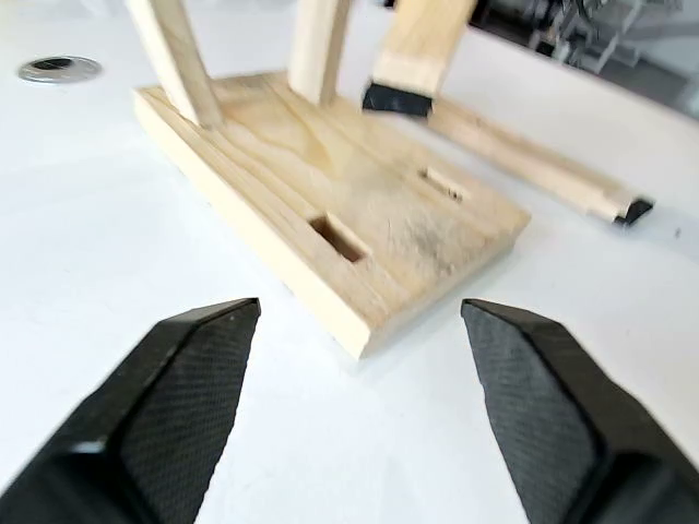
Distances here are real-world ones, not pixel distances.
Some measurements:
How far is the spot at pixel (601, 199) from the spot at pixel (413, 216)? about 17.3 centimetres
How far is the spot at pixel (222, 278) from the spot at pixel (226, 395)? about 9.1 centimetres
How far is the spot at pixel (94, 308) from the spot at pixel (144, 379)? about 11.4 centimetres
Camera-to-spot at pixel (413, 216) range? about 17.6 centimetres
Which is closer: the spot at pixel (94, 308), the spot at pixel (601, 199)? the spot at pixel (94, 308)
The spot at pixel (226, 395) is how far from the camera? about 7.9 centimetres
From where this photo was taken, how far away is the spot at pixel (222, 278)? about 15.8 centimetres
